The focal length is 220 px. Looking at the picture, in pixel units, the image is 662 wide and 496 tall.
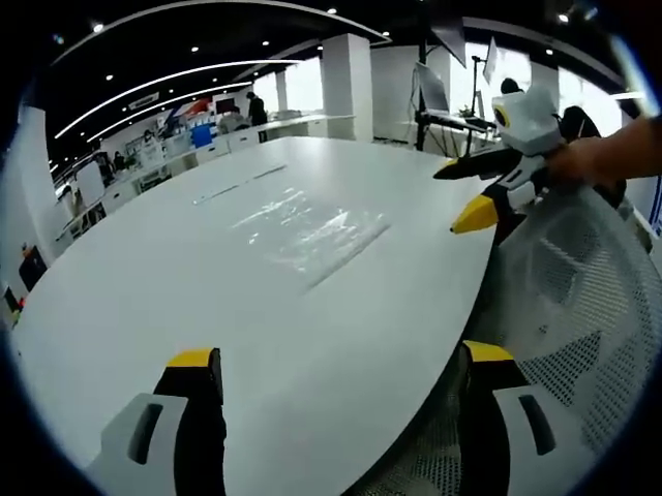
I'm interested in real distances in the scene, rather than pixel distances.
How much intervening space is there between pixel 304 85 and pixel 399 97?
2.429 meters

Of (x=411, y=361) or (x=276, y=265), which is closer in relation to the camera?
(x=411, y=361)

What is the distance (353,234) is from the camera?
313mm

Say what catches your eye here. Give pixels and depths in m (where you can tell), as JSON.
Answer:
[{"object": "white table", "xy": [155, 300], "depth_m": 0.219}, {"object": "clear bag", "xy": [316, 236]}]

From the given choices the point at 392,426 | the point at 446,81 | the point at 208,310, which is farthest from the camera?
the point at 446,81

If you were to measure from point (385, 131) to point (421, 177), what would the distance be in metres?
4.568

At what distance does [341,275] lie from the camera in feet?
0.812

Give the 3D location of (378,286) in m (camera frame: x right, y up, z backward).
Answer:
(0.044, -0.041, -0.230)

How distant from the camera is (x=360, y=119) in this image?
376.5cm

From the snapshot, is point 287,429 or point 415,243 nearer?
point 287,429

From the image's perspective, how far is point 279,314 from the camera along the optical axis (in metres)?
0.207

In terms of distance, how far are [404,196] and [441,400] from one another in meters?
0.361

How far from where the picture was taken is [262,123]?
3.421 metres

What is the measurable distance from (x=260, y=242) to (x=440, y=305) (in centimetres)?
25.4

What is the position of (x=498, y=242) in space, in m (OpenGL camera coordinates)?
(0.256, 0.009, -0.279)

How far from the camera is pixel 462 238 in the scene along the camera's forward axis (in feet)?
0.952

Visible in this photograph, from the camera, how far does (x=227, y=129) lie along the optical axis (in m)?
3.055

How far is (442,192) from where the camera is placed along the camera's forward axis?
42.3 centimetres
